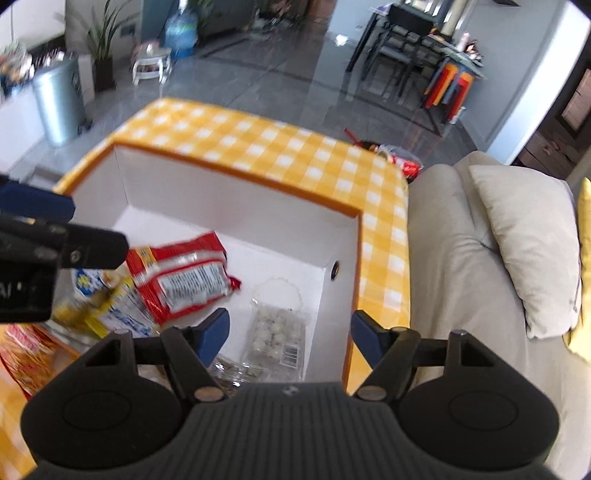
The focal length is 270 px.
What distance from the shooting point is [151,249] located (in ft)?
0.848

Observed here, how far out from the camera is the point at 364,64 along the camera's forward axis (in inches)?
96.14

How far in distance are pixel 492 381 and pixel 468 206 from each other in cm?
67.7

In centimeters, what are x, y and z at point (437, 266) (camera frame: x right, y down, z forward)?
(30.6, 3.6, 52.7)

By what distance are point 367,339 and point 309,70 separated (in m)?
2.464

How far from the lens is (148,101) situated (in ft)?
4.074

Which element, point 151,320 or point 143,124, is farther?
point 143,124

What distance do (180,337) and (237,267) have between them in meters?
0.244

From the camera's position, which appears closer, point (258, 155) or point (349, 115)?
point (258, 155)

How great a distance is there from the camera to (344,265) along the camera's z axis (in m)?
0.268

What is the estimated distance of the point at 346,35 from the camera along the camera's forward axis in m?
3.259

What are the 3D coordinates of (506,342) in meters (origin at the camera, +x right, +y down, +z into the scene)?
(0.374, 0.163, 0.353)

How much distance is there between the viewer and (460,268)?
47.7 cm

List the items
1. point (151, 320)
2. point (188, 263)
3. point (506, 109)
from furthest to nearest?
point (506, 109) > point (188, 263) > point (151, 320)

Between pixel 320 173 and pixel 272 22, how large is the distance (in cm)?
424.4

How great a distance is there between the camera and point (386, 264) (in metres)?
0.386

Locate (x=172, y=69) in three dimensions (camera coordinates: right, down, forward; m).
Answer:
(-0.860, -1.298, 1.560)

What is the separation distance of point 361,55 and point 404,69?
55.3cm

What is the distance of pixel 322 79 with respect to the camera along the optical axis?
1.958m

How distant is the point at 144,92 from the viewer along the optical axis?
1.295 m

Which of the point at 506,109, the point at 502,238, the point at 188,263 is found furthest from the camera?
the point at 506,109

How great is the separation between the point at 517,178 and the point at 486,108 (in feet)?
6.481

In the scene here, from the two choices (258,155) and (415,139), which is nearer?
(258,155)
